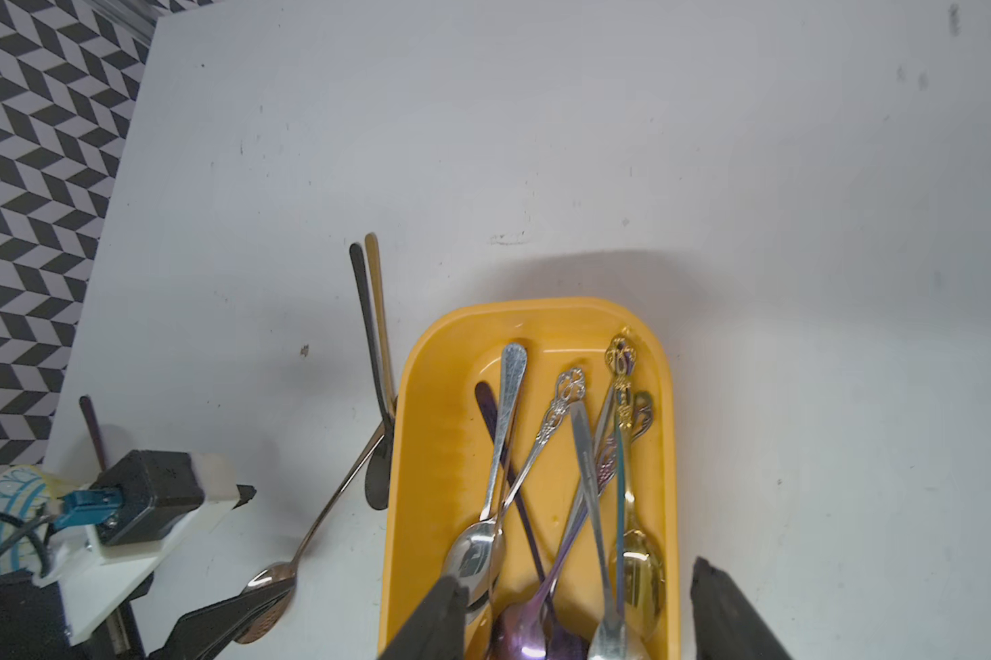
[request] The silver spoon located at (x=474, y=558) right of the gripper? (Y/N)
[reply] N
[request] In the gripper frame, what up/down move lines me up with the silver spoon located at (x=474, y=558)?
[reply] down 6.4in
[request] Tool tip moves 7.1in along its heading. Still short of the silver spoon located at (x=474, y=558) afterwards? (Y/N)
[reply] N
